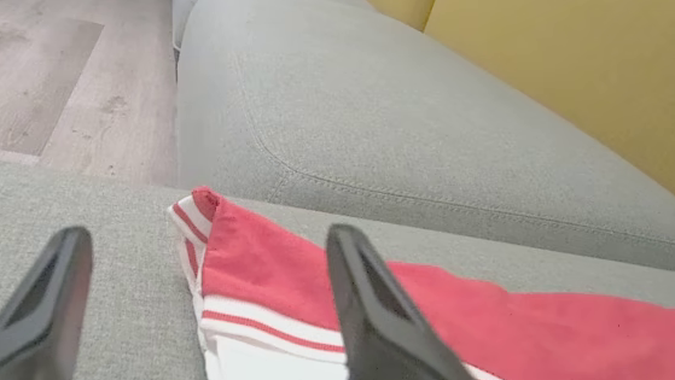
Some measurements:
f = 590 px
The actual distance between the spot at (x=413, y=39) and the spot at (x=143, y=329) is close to 111.4 cm.
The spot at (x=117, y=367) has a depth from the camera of 20.1 cm.
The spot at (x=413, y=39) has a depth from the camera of 125.3 cm.
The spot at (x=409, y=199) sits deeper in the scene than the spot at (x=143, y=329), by 34.3 cm.
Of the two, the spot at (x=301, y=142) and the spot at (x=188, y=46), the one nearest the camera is the spot at (x=301, y=142).
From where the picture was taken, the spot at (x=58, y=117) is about 124.8 cm away.
